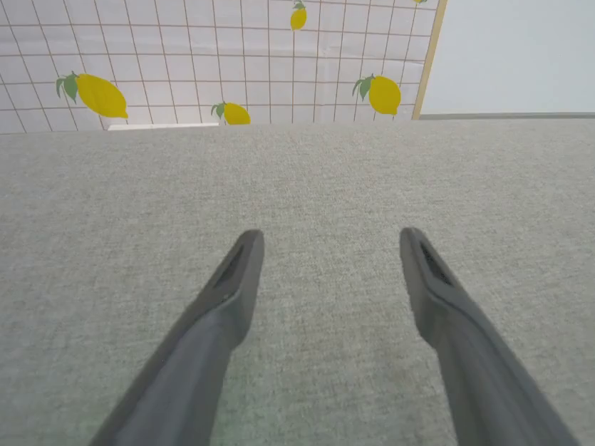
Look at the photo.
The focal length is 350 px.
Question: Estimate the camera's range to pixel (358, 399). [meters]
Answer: Approximately 0.10m.

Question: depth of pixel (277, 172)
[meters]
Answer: I'd say 0.20m.

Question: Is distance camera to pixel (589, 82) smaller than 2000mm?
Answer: Yes

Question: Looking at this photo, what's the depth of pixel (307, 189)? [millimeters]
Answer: 188mm from the camera.

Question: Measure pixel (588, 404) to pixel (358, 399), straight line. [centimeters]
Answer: The distance is about 7cm.

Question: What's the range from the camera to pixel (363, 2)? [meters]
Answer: Estimated at 0.63m.

